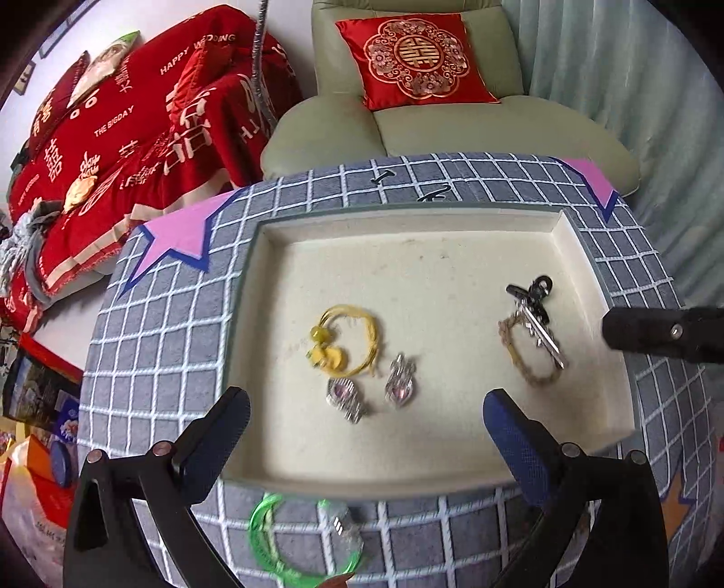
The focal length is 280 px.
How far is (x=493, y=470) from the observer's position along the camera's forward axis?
0.482 feet

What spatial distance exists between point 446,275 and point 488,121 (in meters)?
0.613

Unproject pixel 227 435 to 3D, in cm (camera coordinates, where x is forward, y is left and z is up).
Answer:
(8.2, 4.8, -4.4)

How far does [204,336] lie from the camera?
0.712 ft

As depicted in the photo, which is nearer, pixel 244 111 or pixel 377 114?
pixel 244 111

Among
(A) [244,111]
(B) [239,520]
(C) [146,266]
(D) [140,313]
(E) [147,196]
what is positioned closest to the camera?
(B) [239,520]

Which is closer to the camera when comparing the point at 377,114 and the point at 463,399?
the point at 463,399

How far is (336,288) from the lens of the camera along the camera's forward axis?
0.728 feet

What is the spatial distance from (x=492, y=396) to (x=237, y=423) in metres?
0.098

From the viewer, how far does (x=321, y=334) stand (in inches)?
7.56

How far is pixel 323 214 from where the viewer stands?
224 mm

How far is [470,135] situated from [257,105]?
1.734ft

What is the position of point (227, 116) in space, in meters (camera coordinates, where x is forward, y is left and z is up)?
(0.489, 0.330, 0.460)

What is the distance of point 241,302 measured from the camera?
7.65 inches

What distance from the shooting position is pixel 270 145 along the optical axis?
0.476 metres

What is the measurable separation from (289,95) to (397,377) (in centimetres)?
122.3

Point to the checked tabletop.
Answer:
[159,317]

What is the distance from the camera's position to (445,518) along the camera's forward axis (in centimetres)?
13.8
